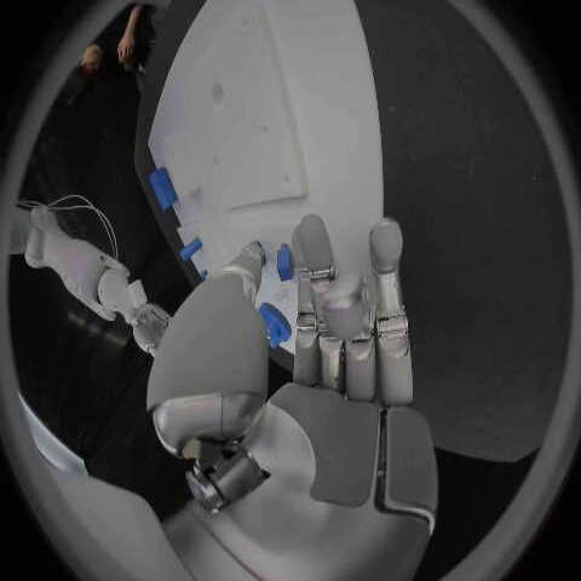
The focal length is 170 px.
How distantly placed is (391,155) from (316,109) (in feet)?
0.160

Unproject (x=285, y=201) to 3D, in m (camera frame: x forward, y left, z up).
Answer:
(0.125, 0.006, 0.057)

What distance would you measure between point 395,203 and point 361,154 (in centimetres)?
3.2

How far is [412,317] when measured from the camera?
0.390 ft

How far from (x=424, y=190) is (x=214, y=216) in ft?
0.713

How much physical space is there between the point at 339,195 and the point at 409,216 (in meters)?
0.047

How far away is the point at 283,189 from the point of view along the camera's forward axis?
0.108 metres

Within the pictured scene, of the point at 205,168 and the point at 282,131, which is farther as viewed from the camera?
the point at 205,168

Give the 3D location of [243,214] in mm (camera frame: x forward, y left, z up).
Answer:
(161, 51, 64)

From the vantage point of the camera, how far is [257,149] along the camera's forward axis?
101mm

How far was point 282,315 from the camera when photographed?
227 mm

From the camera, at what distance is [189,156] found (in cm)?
14.8

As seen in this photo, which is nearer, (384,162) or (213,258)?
(384,162)

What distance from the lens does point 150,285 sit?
856mm

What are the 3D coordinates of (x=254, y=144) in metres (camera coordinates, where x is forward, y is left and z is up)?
(0.099, 0.027, 0.085)

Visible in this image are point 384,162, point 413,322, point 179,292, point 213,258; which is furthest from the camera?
point 179,292

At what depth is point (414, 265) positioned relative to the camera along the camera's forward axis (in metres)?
0.096

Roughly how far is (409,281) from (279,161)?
4.60 inches

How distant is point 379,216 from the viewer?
9.1cm

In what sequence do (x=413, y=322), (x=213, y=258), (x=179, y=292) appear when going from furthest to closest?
(x=179, y=292) → (x=213, y=258) → (x=413, y=322)

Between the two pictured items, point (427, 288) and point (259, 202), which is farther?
point (259, 202)

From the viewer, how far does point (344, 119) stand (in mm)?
70

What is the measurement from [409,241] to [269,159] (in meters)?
0.106
